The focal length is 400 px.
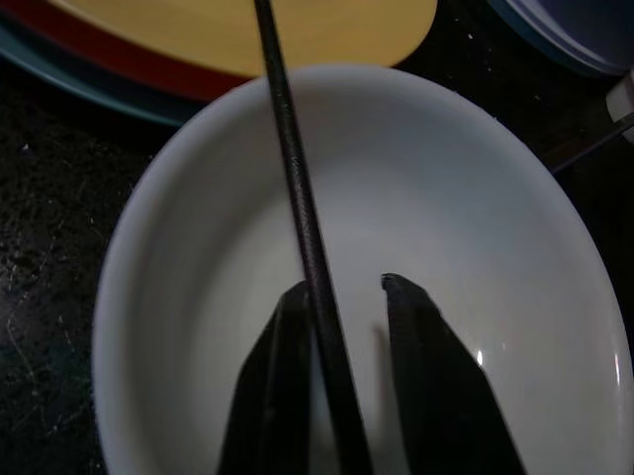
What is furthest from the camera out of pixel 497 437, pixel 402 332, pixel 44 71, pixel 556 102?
pixel 556 102

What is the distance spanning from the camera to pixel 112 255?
3.57 inches

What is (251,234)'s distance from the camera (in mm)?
125

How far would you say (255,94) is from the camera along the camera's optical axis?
0.360ft

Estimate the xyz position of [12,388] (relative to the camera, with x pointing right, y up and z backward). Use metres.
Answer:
(-0.080, -0.042, -0.104)

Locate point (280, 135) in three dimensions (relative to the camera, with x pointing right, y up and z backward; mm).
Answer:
(-11, 28, -118)

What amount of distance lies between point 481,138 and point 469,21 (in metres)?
0.14

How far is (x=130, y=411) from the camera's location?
8.2 cm

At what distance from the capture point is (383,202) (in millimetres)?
148

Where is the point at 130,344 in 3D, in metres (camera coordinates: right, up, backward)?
(-0.042, -0.026, -0.088)

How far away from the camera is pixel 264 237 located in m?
0.13

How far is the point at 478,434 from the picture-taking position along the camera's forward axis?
0.07 meters

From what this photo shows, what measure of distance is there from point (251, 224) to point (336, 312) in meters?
0.05

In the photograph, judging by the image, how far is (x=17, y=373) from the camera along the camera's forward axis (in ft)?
0.35

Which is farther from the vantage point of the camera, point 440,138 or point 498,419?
point 440,138

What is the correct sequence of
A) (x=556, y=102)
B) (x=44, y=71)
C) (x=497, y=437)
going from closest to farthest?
1. (x=497, y=437)
2. (x=44, y=71)
3. (x=556, y=102)

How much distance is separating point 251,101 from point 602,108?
10.12 inches

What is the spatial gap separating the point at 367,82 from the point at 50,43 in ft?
0.31

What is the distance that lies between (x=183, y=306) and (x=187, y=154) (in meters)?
0.04

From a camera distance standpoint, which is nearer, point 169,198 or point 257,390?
point 257,390

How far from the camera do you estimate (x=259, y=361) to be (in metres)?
0.08

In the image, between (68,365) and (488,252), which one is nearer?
(68,365)
